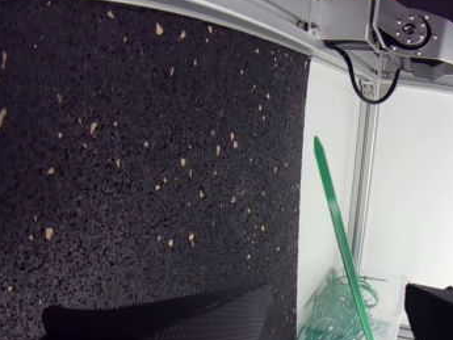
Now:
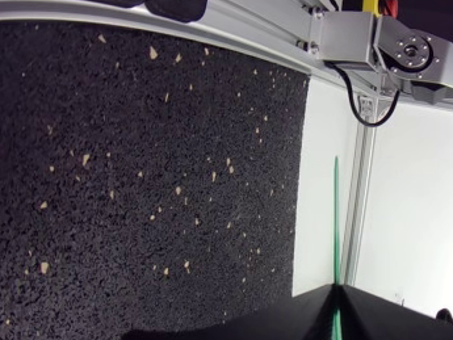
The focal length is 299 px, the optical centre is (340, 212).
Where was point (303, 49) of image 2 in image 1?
[304, 29]
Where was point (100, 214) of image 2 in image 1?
[106, 182]
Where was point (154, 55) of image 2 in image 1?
[160, 31]
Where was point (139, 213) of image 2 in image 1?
[145, 182]
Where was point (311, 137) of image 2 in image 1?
[314, 118]
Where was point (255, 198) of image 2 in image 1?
[259, 175]
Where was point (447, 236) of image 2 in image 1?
[450, 219]
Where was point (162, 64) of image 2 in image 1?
[167, 40]
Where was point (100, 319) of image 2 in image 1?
[103, 289]
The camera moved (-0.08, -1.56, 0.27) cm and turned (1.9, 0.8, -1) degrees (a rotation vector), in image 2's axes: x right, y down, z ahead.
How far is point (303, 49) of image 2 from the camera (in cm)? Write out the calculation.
Same point in image 1: (304, 29)
Lens distortion: too large to triangulate
Depth by eye: about 26.2 cm
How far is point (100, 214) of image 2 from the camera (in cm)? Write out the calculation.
Same point in image 1: (106, 182)
Lens distortion: too large to triangulate
Depth by eye: about 12.0 cm
